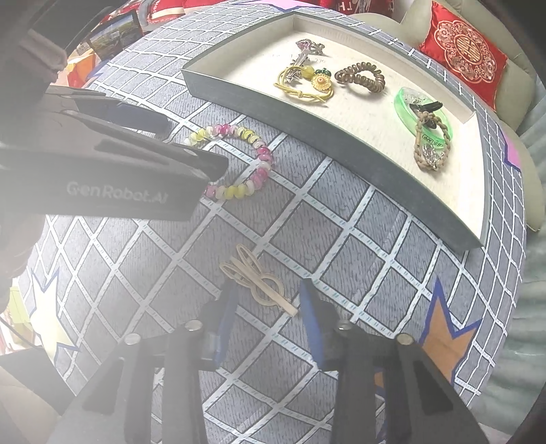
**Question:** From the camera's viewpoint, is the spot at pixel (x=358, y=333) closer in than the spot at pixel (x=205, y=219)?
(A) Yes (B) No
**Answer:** A

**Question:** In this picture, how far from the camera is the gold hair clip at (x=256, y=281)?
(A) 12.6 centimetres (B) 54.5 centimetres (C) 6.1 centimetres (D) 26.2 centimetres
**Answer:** A

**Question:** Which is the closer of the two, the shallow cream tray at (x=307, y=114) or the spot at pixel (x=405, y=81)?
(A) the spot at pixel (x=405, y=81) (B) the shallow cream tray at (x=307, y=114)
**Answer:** B

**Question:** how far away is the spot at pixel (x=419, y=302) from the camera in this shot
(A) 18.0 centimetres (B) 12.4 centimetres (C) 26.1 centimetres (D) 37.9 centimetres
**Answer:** B

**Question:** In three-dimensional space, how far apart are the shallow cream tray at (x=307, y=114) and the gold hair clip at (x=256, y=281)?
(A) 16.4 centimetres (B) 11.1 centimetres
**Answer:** B

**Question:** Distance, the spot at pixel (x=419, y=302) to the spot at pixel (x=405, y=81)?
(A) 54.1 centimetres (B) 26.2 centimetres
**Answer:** B

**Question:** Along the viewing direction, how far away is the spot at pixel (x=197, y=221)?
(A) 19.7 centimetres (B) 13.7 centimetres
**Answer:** B

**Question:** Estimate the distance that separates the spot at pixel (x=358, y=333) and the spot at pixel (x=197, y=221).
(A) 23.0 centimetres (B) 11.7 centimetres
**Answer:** B

